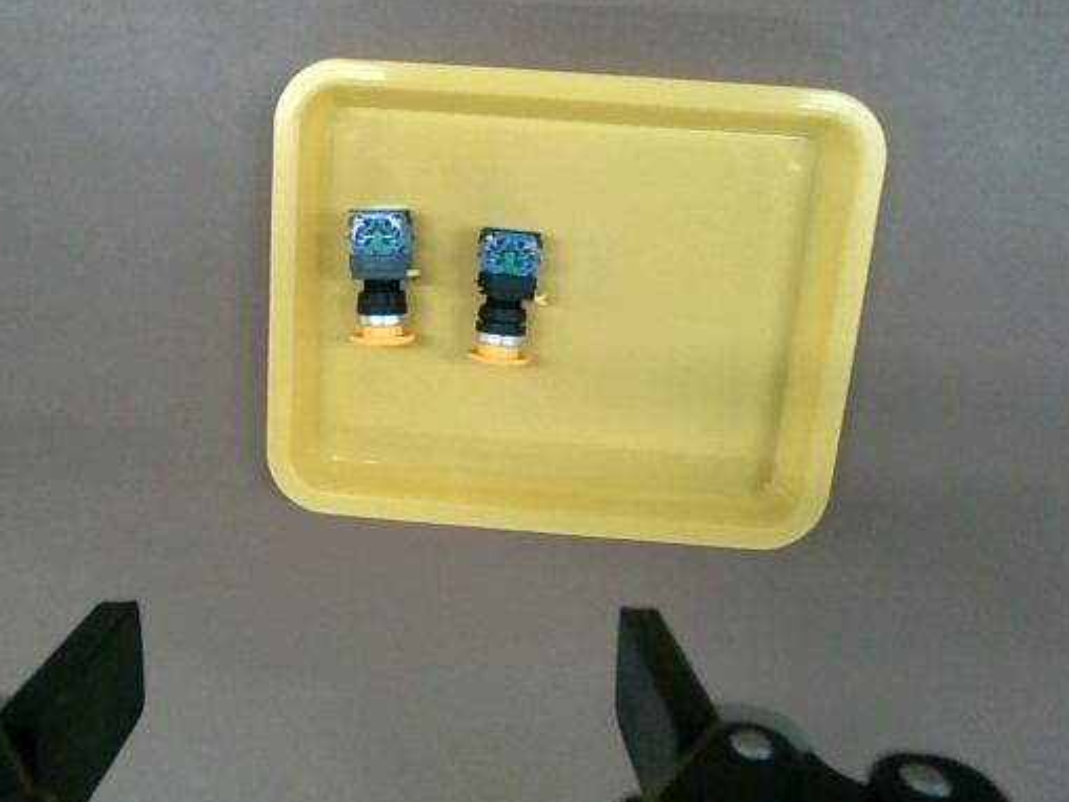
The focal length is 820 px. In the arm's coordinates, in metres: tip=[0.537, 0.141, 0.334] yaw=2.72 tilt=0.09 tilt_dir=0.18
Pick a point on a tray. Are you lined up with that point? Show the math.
Tray: pixel (701, 211)
Going straight down, the gripper lands at: (461, 337)
Gap right in the picture ≈ 0.141 m
Gap up in the picture ≈ 0.074 m
Picture right, in the arm's axes = (cos(yaw), sin(yaw)) = (cos(2.72), sin(2.72)) = (-0.912, 0.409)
Picture up, in the arm's axes = (-sin(yaw), cos(yaw)) = (-0.409, -0.912)
Move = gap right × picture right + gap up × picture up = 0.141 × (-0.912, 0.409) + 0.074 × (-0.409, -0.912) = (-0.159, -0.010) m
Target = tip + move = (0.537, 0.141) + (-0.159, -0.010) = (0.378, 0.131) m
Distance to move = √((-0.159)² + (-0.010)²) = 0.159 m
Lined up (within 0.02 m)? 0.159 ≥ 0.02, so no
